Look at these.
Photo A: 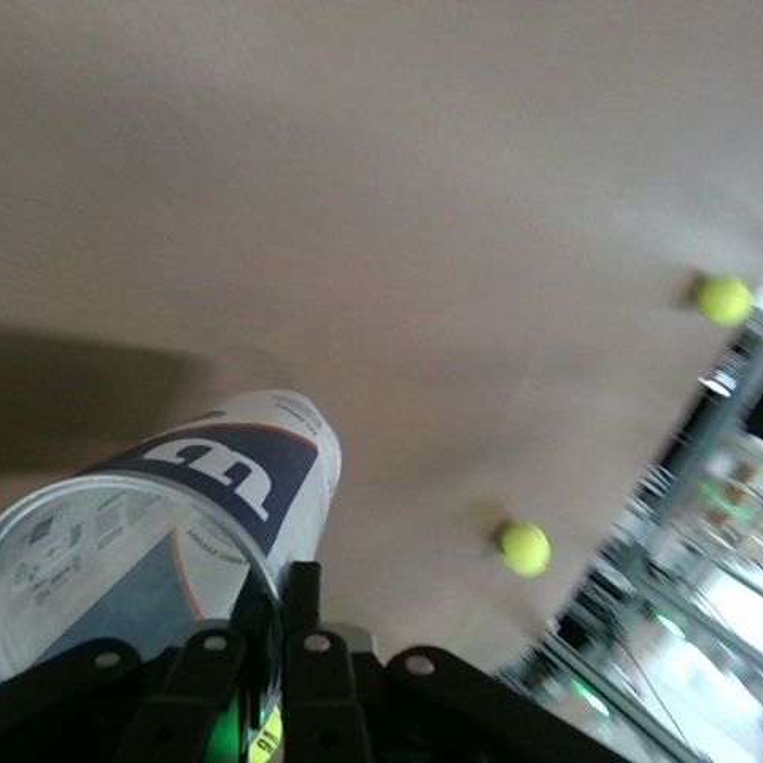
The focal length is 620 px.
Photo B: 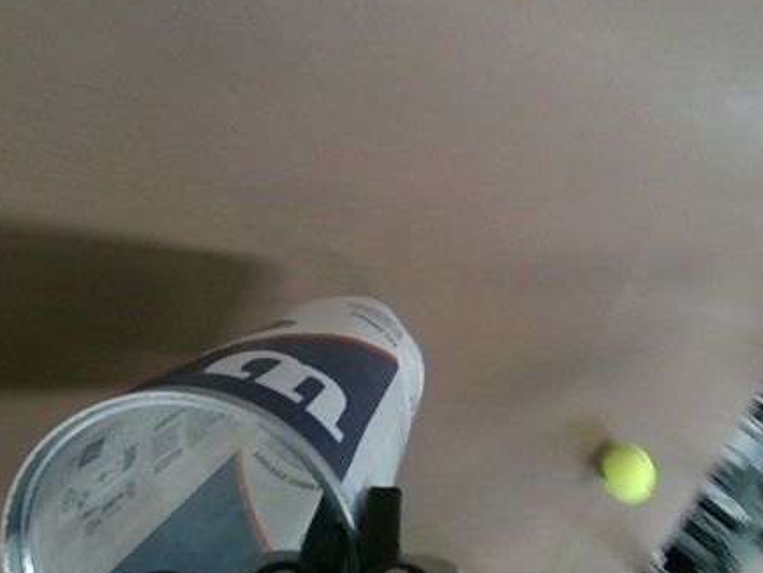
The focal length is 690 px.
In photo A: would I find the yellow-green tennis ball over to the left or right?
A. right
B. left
A
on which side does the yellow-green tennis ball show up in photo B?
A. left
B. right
B
